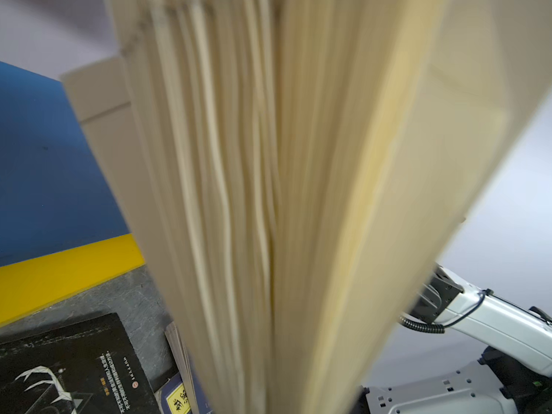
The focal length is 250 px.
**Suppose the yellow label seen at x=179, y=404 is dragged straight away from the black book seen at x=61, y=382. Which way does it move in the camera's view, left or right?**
Right.

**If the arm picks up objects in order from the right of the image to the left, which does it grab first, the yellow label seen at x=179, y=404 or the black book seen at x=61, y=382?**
The yellow label.

